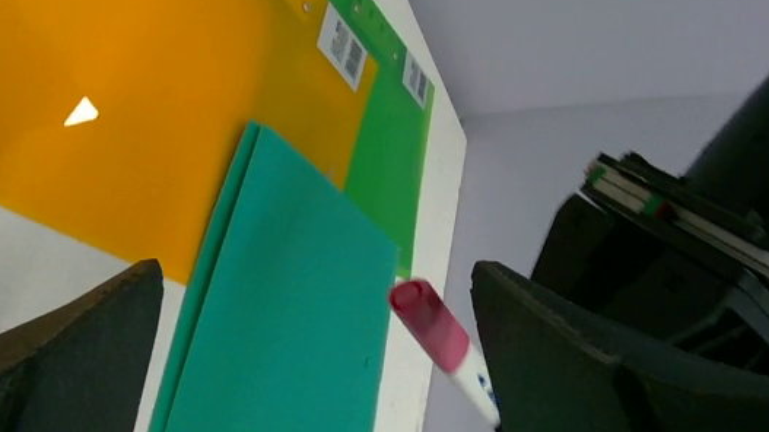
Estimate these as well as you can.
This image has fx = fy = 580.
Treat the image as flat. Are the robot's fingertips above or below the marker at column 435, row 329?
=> Above.
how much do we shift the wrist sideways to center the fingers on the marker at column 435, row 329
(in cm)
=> 3.3 cm right.
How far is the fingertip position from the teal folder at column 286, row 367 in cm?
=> 26.8 cm.
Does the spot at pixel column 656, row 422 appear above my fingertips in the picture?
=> No.
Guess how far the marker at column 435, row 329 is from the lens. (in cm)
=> 15.9 cm.
